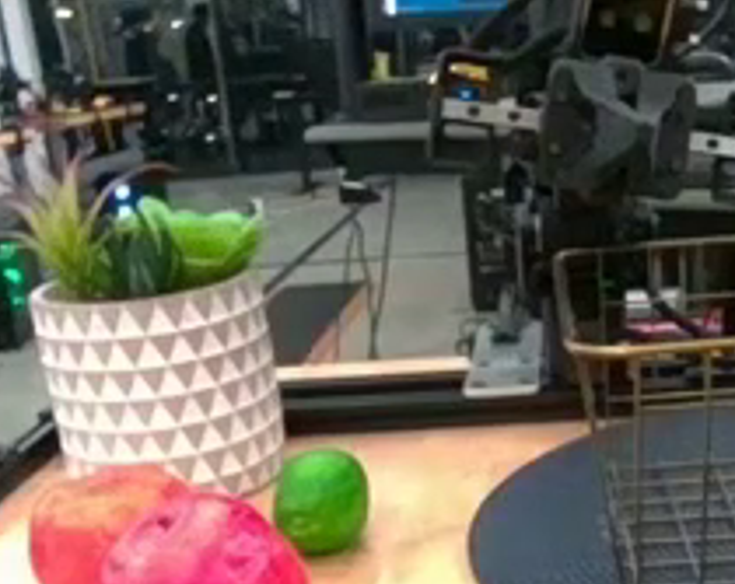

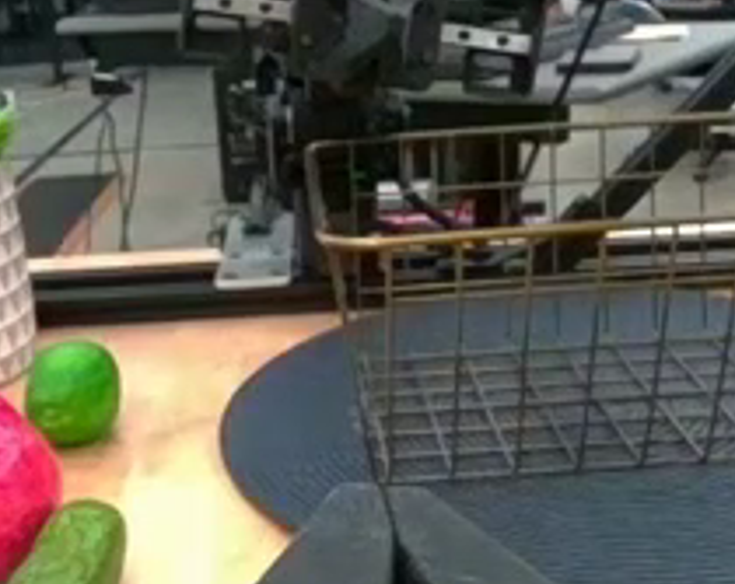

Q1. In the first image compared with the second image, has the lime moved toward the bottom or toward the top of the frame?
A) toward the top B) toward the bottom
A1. B) toward the bottom

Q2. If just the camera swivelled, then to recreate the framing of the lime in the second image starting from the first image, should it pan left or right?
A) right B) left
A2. A) right

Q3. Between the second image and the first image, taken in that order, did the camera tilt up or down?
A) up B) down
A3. A) up

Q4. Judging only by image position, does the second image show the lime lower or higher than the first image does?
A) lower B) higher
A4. B) higher

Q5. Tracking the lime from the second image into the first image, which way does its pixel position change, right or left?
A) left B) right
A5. B) right

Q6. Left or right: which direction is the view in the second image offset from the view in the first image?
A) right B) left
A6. A) right

